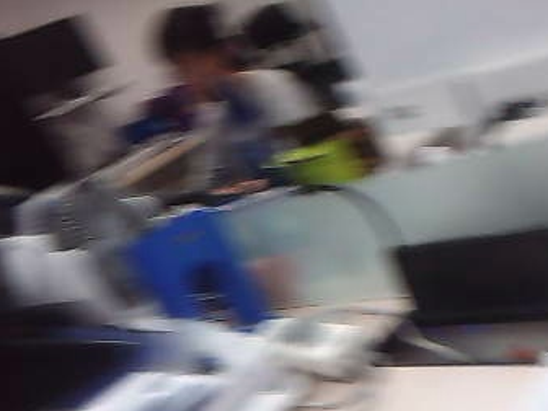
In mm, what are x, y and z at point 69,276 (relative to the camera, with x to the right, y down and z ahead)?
(-290, 102, 1092)

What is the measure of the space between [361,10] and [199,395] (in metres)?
0.574

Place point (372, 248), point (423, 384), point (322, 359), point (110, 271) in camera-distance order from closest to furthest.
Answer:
point (423, 384) < point (322, 359) < point (372, 248) < point (110, 271)

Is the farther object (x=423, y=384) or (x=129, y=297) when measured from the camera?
(x=129, y=297)

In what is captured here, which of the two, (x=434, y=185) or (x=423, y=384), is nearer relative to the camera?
(x=423, y=384)

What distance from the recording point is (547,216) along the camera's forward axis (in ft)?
2.494

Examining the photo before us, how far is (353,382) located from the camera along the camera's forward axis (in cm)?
80.5

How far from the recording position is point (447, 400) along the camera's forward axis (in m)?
0.688

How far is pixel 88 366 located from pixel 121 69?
4.884 meters

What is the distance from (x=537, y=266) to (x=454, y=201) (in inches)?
4.92

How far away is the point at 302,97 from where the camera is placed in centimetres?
232.9

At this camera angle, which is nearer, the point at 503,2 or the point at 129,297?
the point at 503,2

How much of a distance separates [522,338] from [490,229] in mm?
139

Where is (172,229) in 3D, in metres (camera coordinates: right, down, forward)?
(-0.140, 0.033, 1.045)

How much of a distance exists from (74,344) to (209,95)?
201.1cm

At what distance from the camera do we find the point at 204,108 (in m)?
2.377

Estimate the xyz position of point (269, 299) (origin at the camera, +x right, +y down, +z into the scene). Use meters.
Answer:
(-0.006, 0.144, 1.142)

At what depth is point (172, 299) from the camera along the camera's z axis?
1.034 m

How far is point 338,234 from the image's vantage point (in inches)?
38.44

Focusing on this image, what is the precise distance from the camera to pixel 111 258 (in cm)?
116.3

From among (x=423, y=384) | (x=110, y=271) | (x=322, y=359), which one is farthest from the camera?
(x=110, y=271)

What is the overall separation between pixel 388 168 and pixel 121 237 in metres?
0.467

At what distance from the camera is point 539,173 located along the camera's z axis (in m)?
0.739
